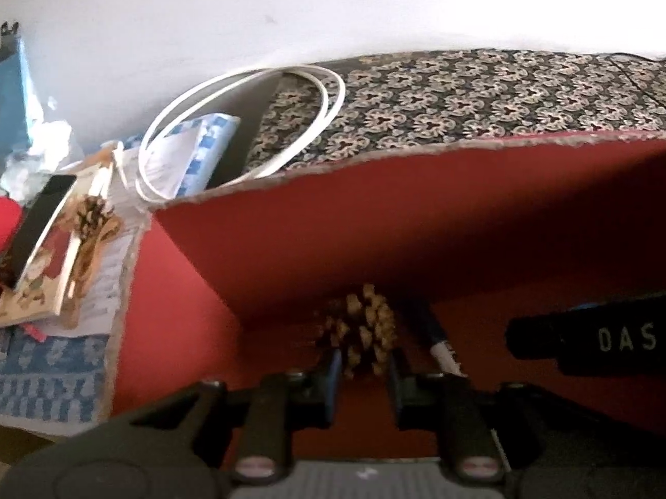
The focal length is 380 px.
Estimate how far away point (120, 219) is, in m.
0.339
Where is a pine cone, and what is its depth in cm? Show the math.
Location: (359, 325)
Edge pixels: (341, 299), (382, 375)
Apparent span = √((382 - 341)² + (375 - 299)²) = 86 px
Actual span ≈ 4.4 cm
Distance from the camera = focal length × actual span / apparent span = 380 × 4.4 / 86 = 19.4 cm
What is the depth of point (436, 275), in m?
0.211
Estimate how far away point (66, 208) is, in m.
0.327
